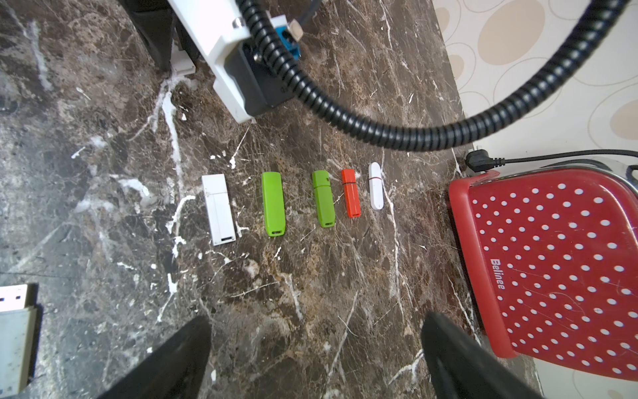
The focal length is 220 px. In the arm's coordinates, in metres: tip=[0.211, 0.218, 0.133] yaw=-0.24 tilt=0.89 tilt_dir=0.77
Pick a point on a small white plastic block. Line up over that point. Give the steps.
Small white plastic block: at (373, 169)
Where the gripper would land: (243, 291)
Error right in the image ≈ 0.153 m
Error up in the image ≈ 0.135 m
Image right, in the arm's axes = (cos(yaw), sin(yaw)) = (cos(-0.24), sin(-0.24)) = (0.971, -0.238)
Image up, in the arm's axes = (-sin(yaw), cos(yaw)) = (0.238, 0.971)
Move = error right · image right + error up · image up = 0.153 · (0.971, -0.238) + 0.135 · (0.238, 0.971) = (0.181, 0.095) m
Goal = tip + move = (0.211, 0.218) + (0.181, 0.095) = (0.392, 0.313) m
Length of the move = √(0.181² + 0.095²) = 0.204 m
Lined up to begin with (within 0.02 m)? 0.204 ≥ 0.02, so no
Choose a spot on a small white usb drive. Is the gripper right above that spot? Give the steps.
Small white usb drive: at (216, 192)
Where the gripper would land: (243, 291)
Error right in the image ≈ -0.032 m
Error up in the image ≈ 0.078 m
Image right, in the arm's axes = (cos(yaw), sin(yaw)) = (cos(-0.24), sin(-0.24)) = (0.971, -0.238)
Image up, in the arm's axes = (-sin(yaw), cos(yaw)) = (0.238, 0.971)
Move = error right · image right + error up · image up = -0.032 · (0.971, -0.238) + 0.078 · (0.238, 0.971) = (-0.013, 0.083) m
Goal = tip + move = (0.211, 0.218) + (-0.013, 0.083) = (0.198, 0.301) m
Length of the move = √((-0.013)² + 0.083²) = 0.084 m
Lined up (within 0.02 m)? 0.084 ≥ 0.02, so no
